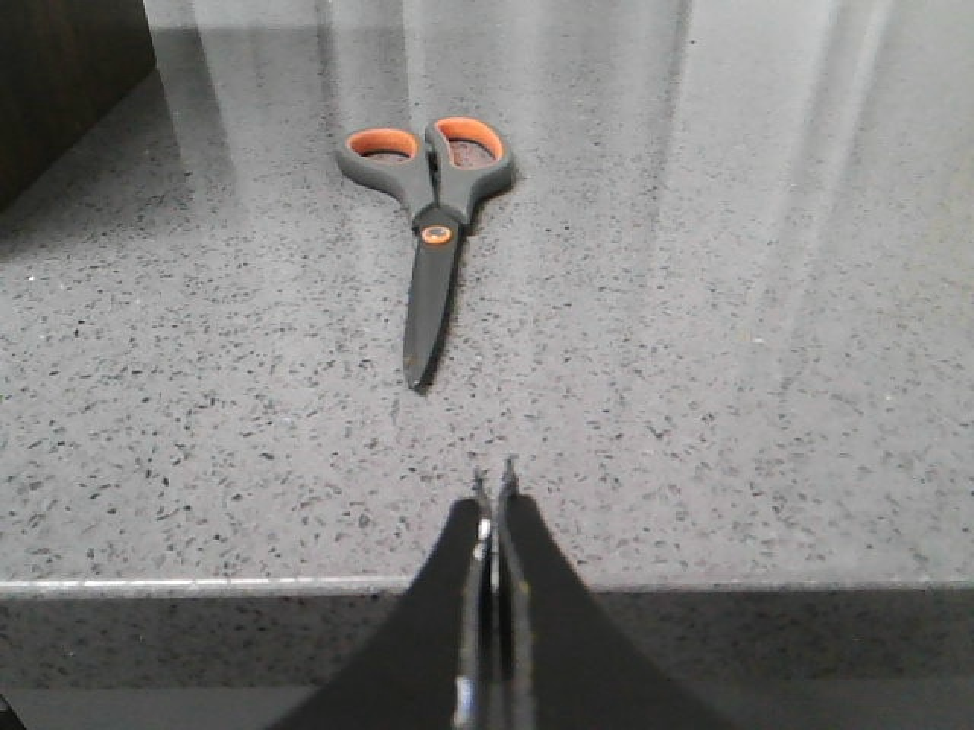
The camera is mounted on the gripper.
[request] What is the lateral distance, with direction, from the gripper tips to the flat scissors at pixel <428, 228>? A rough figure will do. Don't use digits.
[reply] Left by two centimetres.
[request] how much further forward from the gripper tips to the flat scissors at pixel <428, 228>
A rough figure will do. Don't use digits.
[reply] Eighteen centimetres.
